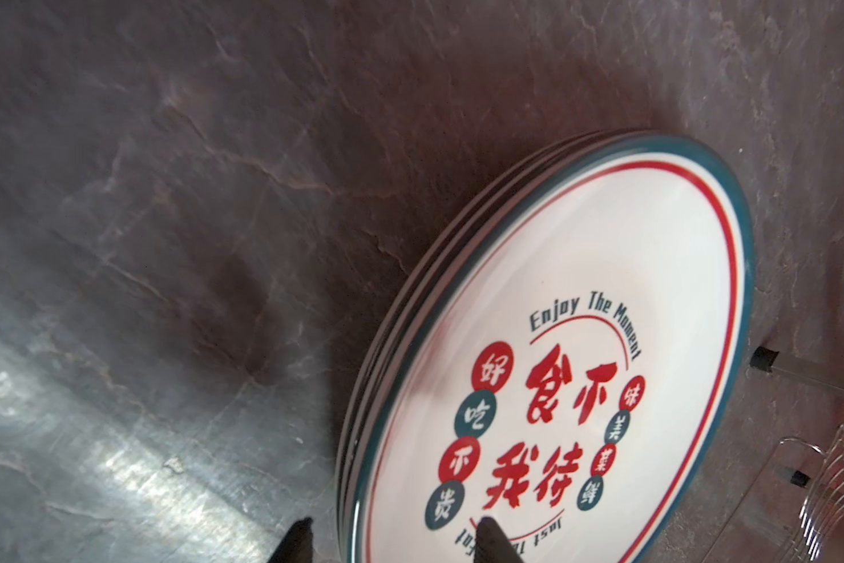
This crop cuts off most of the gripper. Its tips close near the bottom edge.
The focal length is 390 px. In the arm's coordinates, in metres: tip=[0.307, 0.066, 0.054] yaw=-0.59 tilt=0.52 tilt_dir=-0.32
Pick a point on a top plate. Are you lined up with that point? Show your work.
Top plate: at (548, 407)
Spot straight below the gripper: (375, 508)
Error right in the image ~ 0.082 m
Error up in the image ~ -0.002 m
Image right, in the arm's axes = (cos(yaw), sin(yaw)) = (cos(-0.59), sin(-0.59)) = (0.831, -0.556)
Image up, in the arm's axes = (-sin(yaw), cos(yaw)) = (0.556, 0.831)
Move = error right * image right + error up * image up = 0.082 * (0.831, -0.556) + (-0.002) * (0.556, 0.831) = (0.067, -0.047) m
New position = tip + move = (0.307, 0.066) + (0.067, -0.047) = (0.374, 0.019) m
Distance to move = sqrt(0.067**2 + (-0.047)**2) = 0.082 m
Lined up (within 0.02 m)? 0.082 >= 0.02, so no
